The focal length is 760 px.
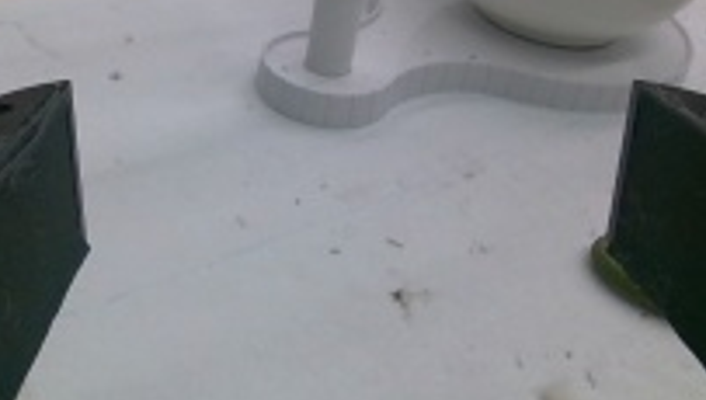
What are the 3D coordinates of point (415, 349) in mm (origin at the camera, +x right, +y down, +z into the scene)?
(17, 43, 226)

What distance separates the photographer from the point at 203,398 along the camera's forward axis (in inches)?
7.88

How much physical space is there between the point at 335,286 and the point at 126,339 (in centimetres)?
6.6

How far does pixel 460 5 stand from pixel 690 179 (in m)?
0.317

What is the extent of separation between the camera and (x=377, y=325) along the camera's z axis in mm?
231

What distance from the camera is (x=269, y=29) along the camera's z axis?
364 mm

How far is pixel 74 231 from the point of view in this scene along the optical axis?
0.315 ft

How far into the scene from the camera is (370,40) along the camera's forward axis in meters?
0.347

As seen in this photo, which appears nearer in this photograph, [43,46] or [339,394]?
[339,394]

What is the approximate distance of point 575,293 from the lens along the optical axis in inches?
10.13

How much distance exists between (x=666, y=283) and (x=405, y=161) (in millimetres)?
198

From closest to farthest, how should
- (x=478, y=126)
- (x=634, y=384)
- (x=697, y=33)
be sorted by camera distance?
(x=634, y=384) → (x=478, y=126) → (x=697, y=33)

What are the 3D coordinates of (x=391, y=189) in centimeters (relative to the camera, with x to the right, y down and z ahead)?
(1.3, -0.4, 28.3)

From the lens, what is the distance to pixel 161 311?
0.219 meters

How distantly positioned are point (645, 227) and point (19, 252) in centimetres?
7.9

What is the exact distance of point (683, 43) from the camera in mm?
403

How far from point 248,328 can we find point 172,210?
55 millimetres

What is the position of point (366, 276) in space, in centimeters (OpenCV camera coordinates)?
(0.4, 2.4, 24.5)

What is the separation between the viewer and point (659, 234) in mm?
102

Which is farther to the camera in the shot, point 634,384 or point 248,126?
point 248,126

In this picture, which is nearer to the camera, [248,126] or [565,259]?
[565,259]

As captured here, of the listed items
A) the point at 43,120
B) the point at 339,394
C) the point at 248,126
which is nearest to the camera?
the point at 43,120

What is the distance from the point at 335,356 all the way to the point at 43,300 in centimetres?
14.0
